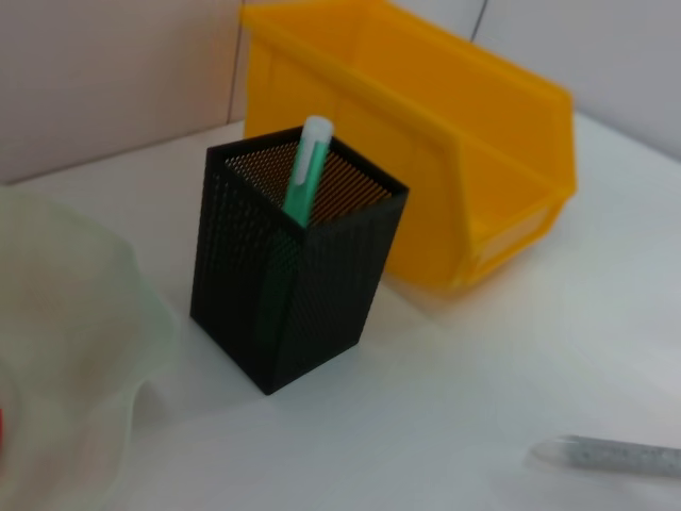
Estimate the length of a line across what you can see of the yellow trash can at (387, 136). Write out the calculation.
True size ~ 23.5 cm
Opposite edges: (249, 67), (555, 220)
Apparent size = sqrt((555 - 249)**2 + (220 - 67)**2) = 342 px
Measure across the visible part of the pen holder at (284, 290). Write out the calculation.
True size ~ 9.6 cm
Opposite edges: (199, 232), (374, 291)
Apparent size = sqrt((374 - 199)**2 + (291 - 232)**2) = 185 px
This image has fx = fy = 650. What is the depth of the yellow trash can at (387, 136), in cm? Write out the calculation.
Depth = focal length * true size / apparent size = 650 * 23.5 / 342 = 44.7 cm
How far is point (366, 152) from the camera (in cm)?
40.2
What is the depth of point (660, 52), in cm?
68.1
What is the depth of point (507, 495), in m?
0.320
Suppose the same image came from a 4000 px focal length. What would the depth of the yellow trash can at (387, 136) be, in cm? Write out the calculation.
Depth = focal length * true size / apparent size = 4000 * 23.5 / 342 = 274.9 cm
